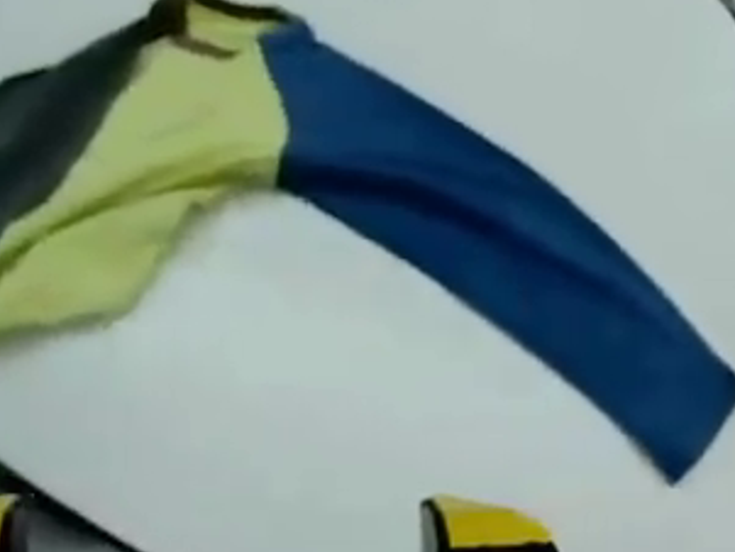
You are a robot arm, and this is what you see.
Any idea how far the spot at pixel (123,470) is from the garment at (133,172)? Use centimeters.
18
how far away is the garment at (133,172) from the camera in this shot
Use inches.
12
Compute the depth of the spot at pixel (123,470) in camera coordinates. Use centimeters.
21
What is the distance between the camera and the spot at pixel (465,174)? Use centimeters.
32
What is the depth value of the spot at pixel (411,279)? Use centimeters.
28
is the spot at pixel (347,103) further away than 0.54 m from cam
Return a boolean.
false
